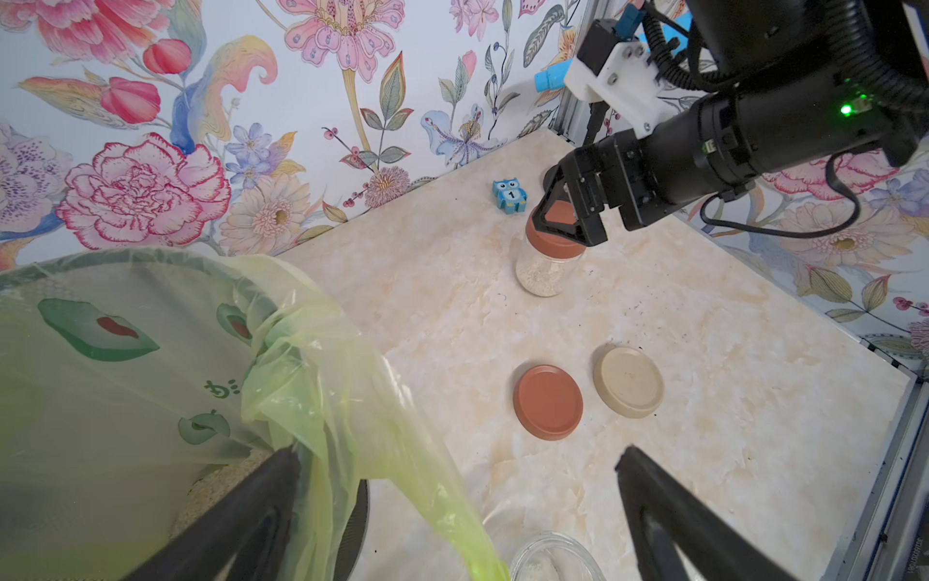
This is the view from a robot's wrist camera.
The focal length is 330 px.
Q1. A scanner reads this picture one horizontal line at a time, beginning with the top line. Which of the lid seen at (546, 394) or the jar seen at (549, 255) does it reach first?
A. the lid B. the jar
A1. B. the jar

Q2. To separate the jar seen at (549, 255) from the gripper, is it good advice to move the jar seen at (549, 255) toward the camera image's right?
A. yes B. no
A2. A. yes

